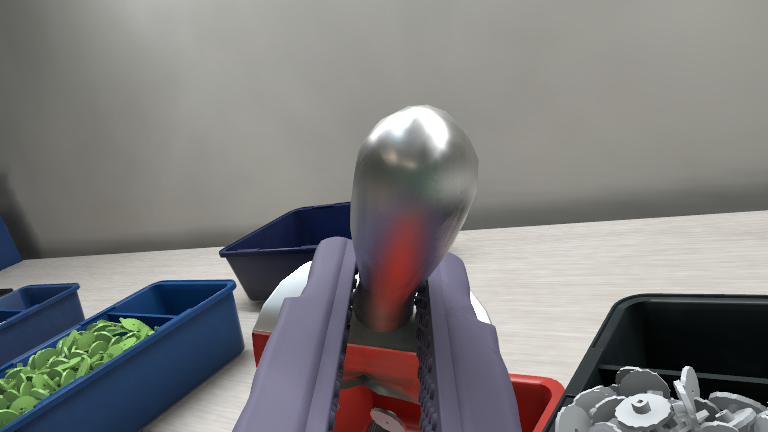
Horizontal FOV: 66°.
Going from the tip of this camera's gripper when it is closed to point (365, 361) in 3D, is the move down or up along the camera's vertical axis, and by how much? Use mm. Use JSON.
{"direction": "down", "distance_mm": 52}

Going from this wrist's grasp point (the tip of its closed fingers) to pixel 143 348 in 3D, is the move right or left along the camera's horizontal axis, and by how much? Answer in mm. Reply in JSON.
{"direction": "left", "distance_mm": 183}

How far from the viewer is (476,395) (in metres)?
0.104

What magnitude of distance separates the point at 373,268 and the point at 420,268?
1.0cm

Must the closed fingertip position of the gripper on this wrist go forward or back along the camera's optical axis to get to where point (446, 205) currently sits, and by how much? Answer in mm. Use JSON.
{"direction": "back", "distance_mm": 71}

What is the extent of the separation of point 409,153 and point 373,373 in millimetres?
212

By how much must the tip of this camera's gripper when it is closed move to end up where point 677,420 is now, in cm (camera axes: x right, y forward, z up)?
(9.8, 3.5, -5.4)

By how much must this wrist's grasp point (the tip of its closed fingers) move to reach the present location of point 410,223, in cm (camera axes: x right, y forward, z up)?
(0.3, -6.9, 1.4)

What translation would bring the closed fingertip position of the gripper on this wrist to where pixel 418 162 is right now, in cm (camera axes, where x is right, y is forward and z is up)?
(0.4, -7.5, 2.4)

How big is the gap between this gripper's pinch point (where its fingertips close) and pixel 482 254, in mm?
436

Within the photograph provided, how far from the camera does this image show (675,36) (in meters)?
0.522

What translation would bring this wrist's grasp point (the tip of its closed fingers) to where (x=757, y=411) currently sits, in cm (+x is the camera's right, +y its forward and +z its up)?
(13.3, 4.6, -5.4)

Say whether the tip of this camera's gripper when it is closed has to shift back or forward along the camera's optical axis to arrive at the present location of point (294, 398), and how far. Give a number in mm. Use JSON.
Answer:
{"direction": "back", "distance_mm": 71}

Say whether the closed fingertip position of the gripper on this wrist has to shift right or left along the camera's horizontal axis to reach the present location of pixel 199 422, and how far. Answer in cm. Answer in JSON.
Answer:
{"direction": "left", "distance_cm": 13.8}

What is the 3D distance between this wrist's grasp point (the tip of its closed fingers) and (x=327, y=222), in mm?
543

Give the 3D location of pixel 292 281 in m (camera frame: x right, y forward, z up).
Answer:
(-0.027, 0.174, -0.019)

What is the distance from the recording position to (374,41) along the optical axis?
0.694 m

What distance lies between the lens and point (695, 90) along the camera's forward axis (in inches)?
20.84

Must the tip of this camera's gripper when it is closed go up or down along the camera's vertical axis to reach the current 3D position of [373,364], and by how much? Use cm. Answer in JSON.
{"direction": "down", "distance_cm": 5.3}
